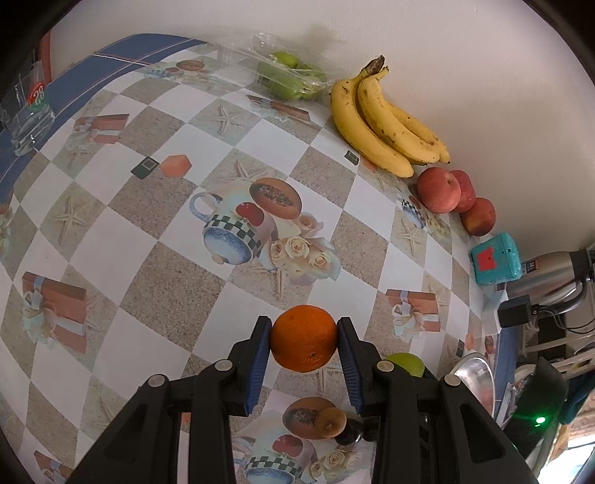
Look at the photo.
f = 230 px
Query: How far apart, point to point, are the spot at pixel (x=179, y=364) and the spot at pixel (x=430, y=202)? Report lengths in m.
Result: Around 0.36 meters.
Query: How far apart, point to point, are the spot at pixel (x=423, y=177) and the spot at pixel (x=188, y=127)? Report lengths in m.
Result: Around 0.32 meters.
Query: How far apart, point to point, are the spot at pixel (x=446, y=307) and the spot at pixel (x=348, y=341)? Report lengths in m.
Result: Around 0.24 meters.
